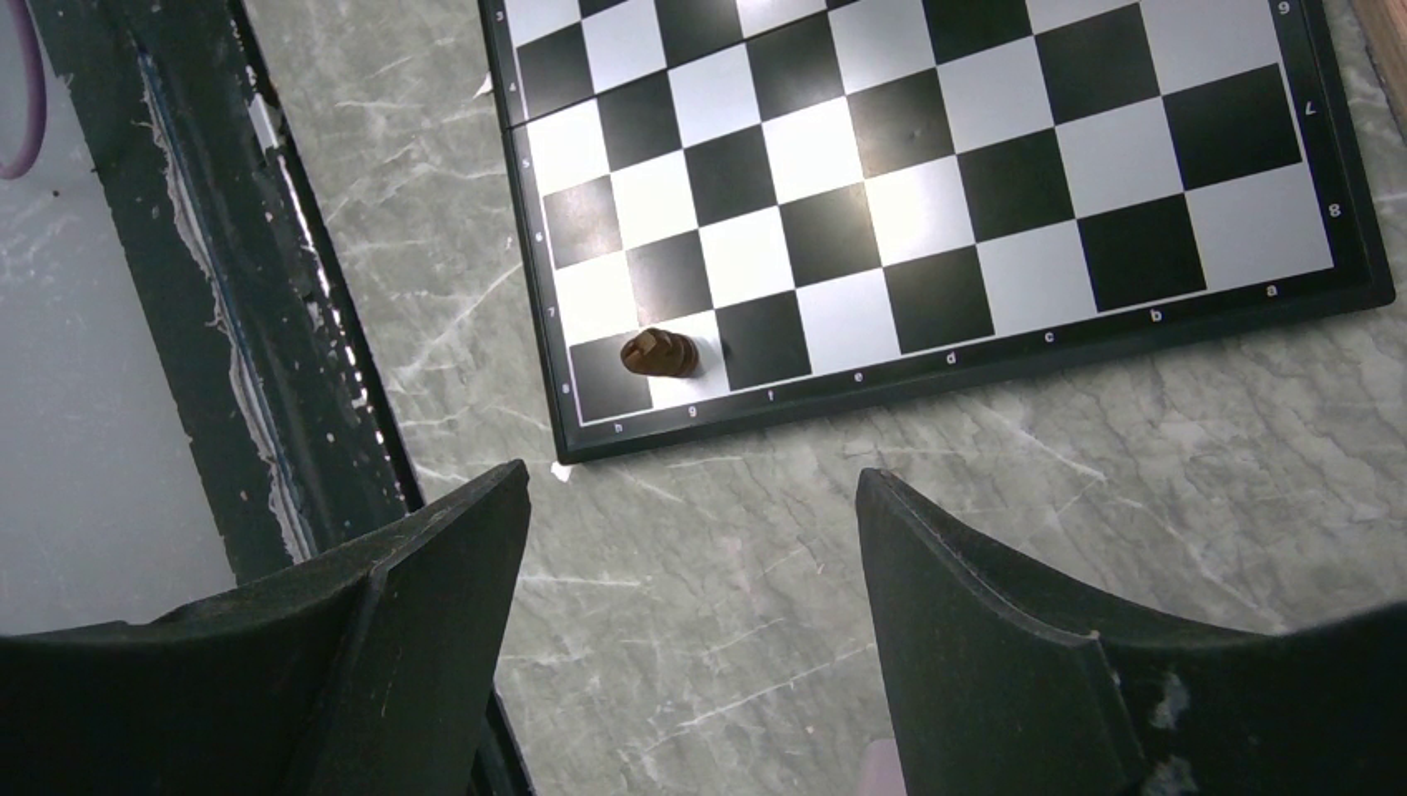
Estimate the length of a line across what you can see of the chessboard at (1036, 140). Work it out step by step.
Physical size: about 27.9 cm
Opposite edges: (522, 232), (1341, 87)
Size in the image = sqrt((1341 - 522)^2 + (232 - 87)^2) = 832 px
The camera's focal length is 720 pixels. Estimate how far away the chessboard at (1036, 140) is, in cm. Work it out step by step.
Distance from the camera = focal length * physical size / size in the image = 720 * 27.9 / 832 = 24.1 cm
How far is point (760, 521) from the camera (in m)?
0.283
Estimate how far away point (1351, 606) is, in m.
0.223
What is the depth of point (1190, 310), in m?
0.222
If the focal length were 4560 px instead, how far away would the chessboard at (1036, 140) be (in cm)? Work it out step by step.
Distance from the camera = focal length * physical size / size in the image = 4560 * 27.9 / 832 = 152.9 cm
